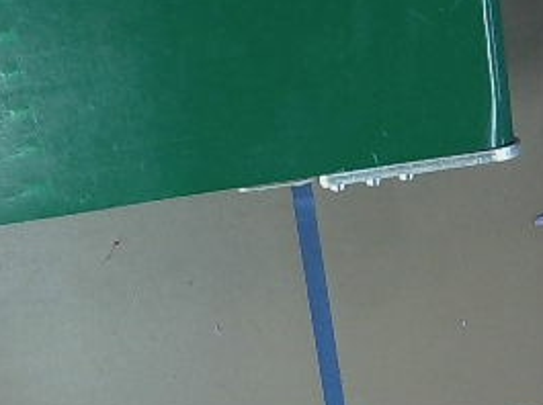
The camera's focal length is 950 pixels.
From the viewpoint of this photo, the spot at pixel x=507, y=5 is 0.424 m away.
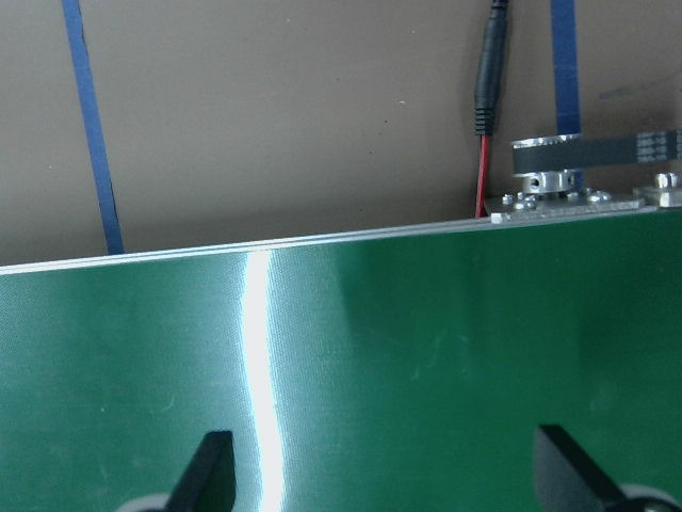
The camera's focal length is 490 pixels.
From the viewpoint of this photo, the spot at pixel x=278, y=352 is 0.199 m away.
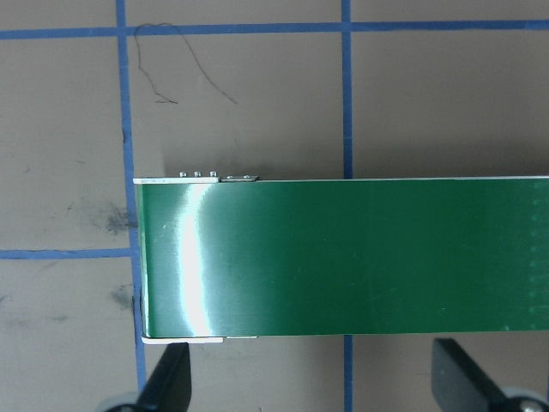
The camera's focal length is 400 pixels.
From the viewpoint of this photo, the spot at pixel x=268, y=76 is 0.431 m away.
